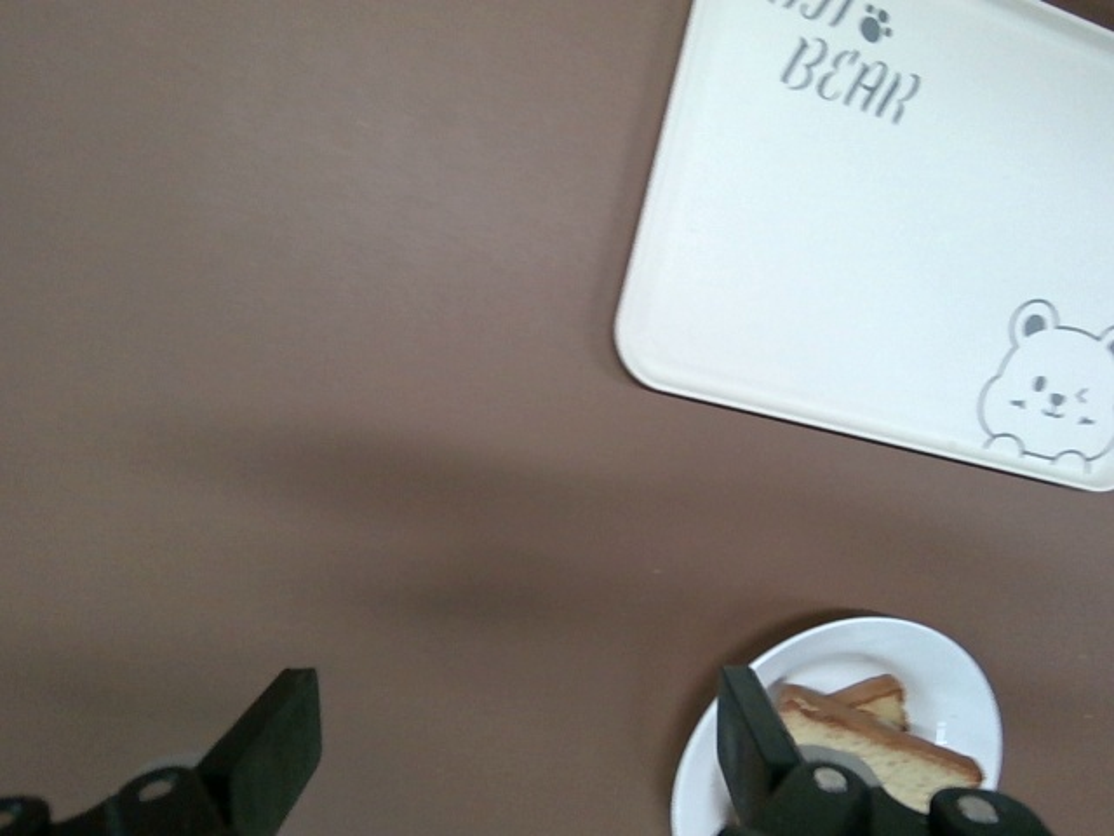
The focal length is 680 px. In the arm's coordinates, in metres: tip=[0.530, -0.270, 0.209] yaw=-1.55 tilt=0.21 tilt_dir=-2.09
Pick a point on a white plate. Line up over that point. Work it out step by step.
White plate: pixel (949, 697)
Going straight down, the gripper lands at: (472, 466)
Error right in the image ≈ 0.292 m
Error up in the image ≈ -0.164 m
Image right, in the arm's axes = (cos(yaw), sin(yaw)) = (cos(-1.55), sin(-1.55)) = (0.021, -1.000)
Image up, in the arm's axes = (-sin(yaw), cos(yaw)) = (1.000, 0.021)
Move = error right × image right + error up × image up = 0.292 × (0.021, -1.000) + (-0.164) × (1.000, 0.021) = (-0.158, -0.295) m
Target = tip + move = (0.530, -0.270) + (-0.158, -0.295) = (0.372, -0.565) m
Distance to move = √((-0.158)² + (-0.295)²) = 0.335 m
Lined up before the move (within 0.02 m)? 0.335 ≥ 0.02, so no
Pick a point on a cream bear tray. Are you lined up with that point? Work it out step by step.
Cream bear tray: pixel (872, 256)
Going straight down, the gripper lands at: (472, 466)
Error right in the image ≈ 0.238 m
Error up in the image ≈ 0.110 m
Image right, in the arm's axes = (cos(yaw), sin(yaw)) = (cos(-1.55), sin(-1.55)) = (0.021, -1.000)
Image up, in the arm's axes = (-sin(yaw), cos(yaw)) = (1.000, 0.021)
Move = error right × image right + error up × image up = 0.238 × (0.021, -1.000) + 0.110 × (1.000, 0.021) = (0.115, -0.236) m
Target = tip + move = (0.530, -0.270) + (0.115, -0.236) = (0.645, -0.506) m
Distance to move = √(0.115² + (-0.236)²) = 0.263 m
Lined up (within 0.02 m)? 0.263 ≥ 0.02, so no
